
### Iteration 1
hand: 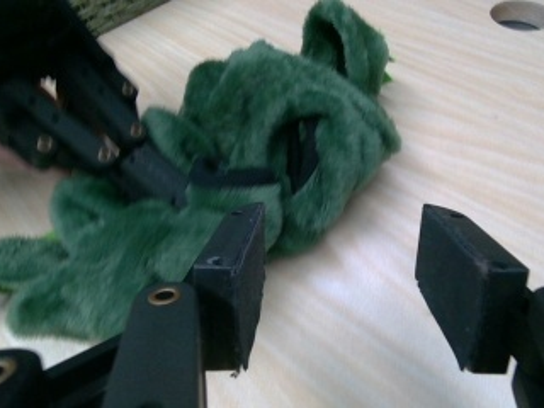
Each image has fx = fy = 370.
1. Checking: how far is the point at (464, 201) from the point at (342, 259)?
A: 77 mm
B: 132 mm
A

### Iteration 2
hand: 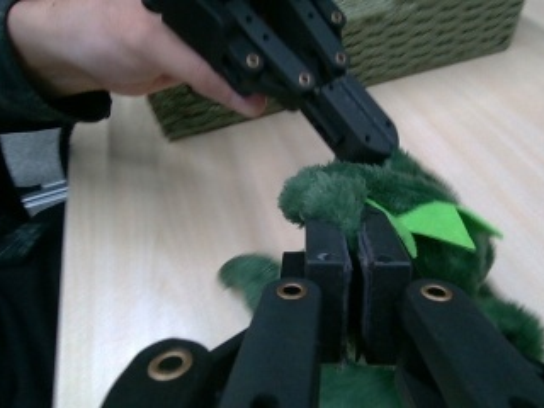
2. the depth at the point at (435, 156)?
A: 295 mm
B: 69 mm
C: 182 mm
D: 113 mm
A
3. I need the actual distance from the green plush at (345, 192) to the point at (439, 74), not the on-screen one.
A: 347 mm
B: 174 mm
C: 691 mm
A
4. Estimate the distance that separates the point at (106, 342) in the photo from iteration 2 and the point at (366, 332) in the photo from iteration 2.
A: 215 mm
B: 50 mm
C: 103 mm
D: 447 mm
A

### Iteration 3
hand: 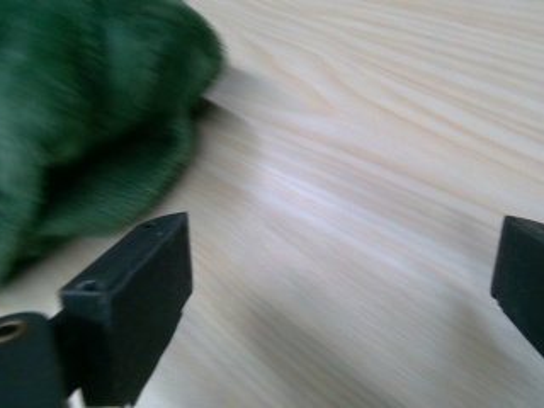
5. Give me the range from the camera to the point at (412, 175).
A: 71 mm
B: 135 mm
B
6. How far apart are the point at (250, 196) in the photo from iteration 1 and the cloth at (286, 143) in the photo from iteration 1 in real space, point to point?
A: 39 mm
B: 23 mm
A
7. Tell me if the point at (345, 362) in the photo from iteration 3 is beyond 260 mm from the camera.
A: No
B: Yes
A
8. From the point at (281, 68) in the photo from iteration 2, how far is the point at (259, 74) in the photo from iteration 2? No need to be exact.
10 mm
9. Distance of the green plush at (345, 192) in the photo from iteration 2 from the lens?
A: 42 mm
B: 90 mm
B
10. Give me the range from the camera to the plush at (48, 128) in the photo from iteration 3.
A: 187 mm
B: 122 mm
B
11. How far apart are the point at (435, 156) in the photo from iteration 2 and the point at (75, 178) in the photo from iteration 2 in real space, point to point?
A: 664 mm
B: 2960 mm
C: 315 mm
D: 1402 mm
C
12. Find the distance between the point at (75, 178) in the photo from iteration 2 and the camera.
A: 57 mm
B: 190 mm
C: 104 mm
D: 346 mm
D
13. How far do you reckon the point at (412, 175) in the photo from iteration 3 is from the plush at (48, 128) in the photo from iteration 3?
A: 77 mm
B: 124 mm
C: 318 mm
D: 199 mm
B
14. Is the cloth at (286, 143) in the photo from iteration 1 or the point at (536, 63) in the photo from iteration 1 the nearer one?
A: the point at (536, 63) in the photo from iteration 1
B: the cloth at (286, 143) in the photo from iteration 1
B
